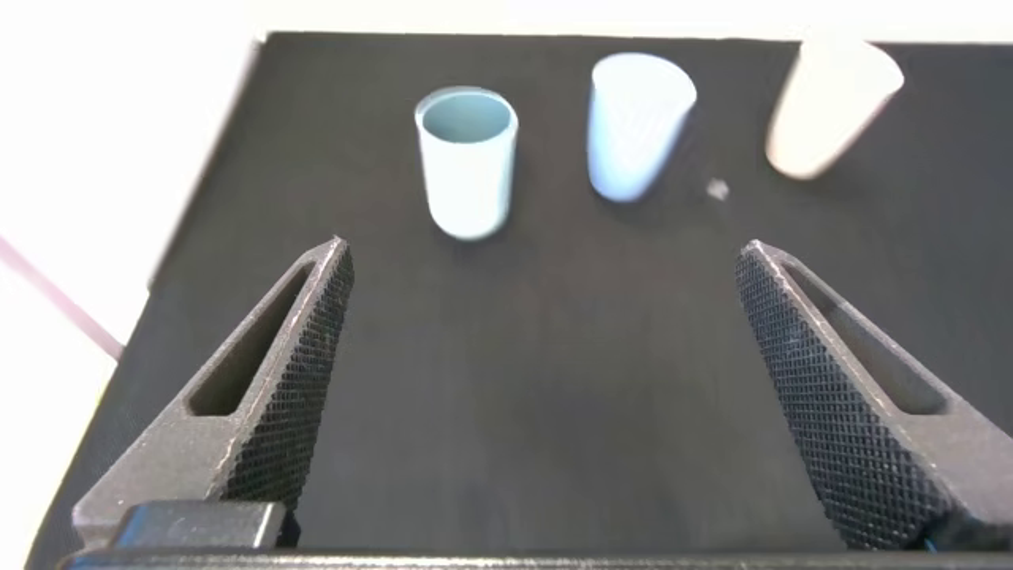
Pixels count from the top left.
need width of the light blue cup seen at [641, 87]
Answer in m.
0.071 metres
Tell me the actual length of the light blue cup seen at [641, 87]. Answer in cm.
11.8 centimetres
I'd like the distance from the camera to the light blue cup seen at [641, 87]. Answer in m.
0.423 metres
